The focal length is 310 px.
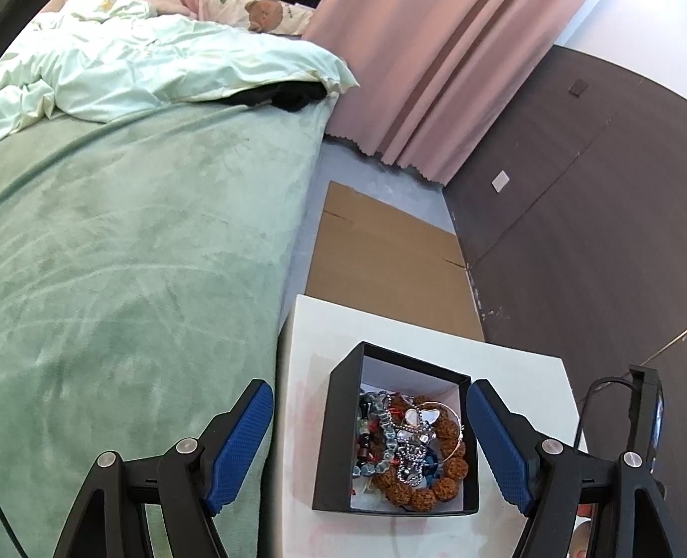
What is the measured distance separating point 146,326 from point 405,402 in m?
0.216

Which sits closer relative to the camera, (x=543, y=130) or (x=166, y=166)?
(x=166, y=166)

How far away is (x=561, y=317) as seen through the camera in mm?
757

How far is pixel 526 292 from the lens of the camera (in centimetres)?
93.2

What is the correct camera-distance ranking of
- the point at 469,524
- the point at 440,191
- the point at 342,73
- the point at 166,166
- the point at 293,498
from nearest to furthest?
the point at 293,498 < the point at 469,524 < the point at 166,166 < the point at 342,73 < the point at 440,191

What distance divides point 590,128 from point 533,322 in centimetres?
77.6

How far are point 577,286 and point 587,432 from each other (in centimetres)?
43.5

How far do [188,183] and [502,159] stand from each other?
1.400 m

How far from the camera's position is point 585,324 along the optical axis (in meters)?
0.665

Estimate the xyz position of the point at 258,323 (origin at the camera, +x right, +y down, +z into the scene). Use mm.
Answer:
(-73, 37, 256)

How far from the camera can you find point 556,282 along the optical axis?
815mm

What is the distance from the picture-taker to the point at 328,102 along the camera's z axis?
0.723 metres

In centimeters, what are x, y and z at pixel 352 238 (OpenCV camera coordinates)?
(3.3, -14.7, 111.3)

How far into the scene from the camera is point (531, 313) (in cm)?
87.8

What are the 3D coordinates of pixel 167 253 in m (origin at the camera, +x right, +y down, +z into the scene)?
(-0.162, -0.025, 0.251)

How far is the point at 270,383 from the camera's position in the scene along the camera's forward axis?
0.768 feet

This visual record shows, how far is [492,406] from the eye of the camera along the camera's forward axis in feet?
0.281

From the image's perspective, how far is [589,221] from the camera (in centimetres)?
73.3

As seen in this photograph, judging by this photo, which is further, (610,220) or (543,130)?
(543,130)

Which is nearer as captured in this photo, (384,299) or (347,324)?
(347,324)

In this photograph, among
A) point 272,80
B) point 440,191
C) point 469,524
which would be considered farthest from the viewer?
point 440,191

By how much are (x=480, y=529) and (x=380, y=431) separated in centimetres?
15.5

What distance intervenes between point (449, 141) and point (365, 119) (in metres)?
0.447
